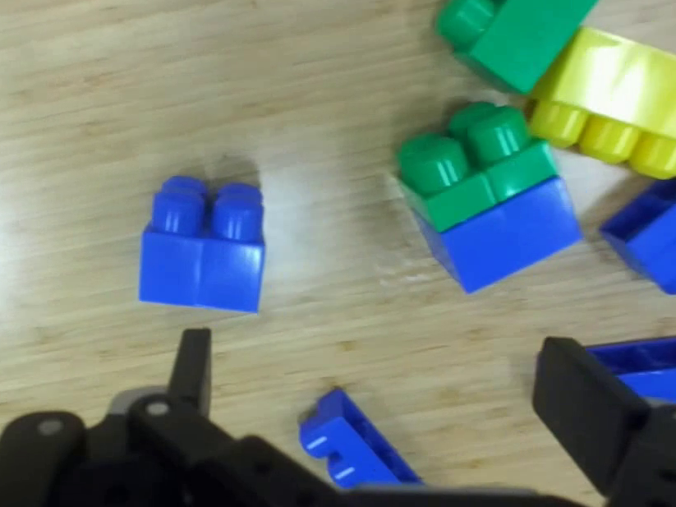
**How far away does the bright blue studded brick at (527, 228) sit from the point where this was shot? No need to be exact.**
Roughly 31 cm

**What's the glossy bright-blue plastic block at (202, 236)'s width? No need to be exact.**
Roughly 6 cm

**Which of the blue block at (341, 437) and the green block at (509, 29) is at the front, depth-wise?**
The green block

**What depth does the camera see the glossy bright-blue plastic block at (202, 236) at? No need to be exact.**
Roughly 31 cm

